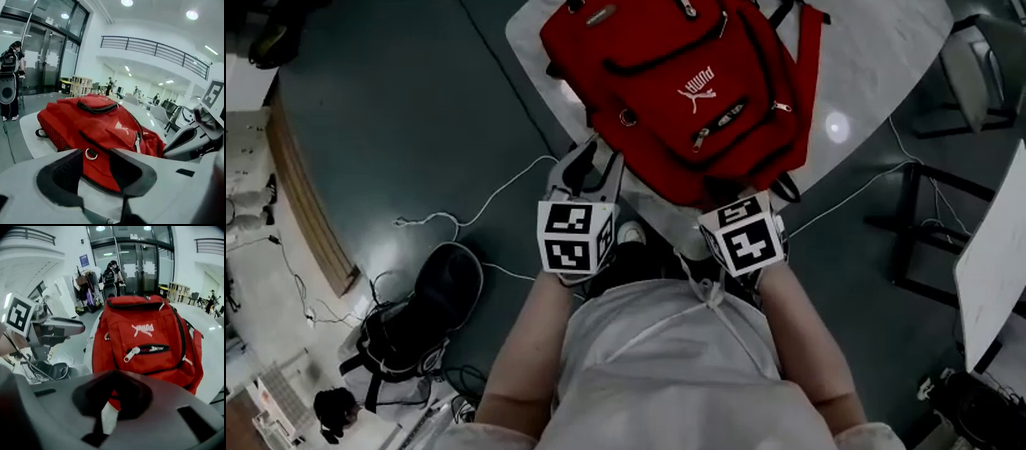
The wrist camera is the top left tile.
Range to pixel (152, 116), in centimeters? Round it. Approximately 84 cm.
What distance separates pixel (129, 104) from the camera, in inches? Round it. Looks like 40 in.
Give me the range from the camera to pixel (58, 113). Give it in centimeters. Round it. The depth is 18 cm.
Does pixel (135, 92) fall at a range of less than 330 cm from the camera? No
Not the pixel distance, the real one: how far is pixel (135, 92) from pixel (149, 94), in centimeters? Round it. Straight line: 95 cm.
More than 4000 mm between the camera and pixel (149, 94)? Yes
